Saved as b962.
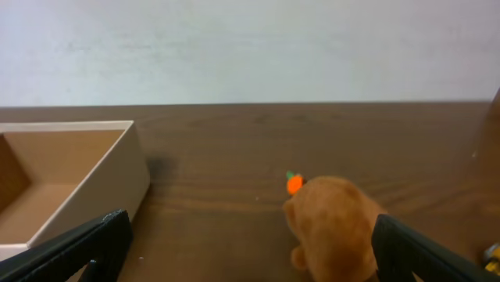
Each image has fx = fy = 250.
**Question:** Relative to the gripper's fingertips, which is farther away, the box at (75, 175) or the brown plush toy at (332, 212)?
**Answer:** box

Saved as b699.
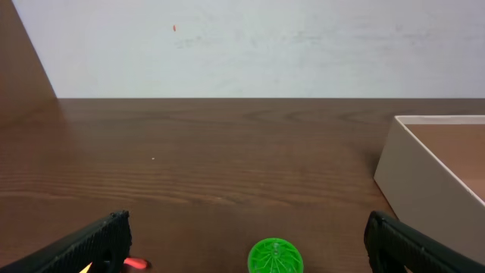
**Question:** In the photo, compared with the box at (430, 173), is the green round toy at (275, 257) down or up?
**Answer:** down

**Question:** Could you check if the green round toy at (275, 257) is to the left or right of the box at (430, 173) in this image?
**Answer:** left

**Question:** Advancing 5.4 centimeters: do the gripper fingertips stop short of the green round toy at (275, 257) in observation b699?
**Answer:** yes

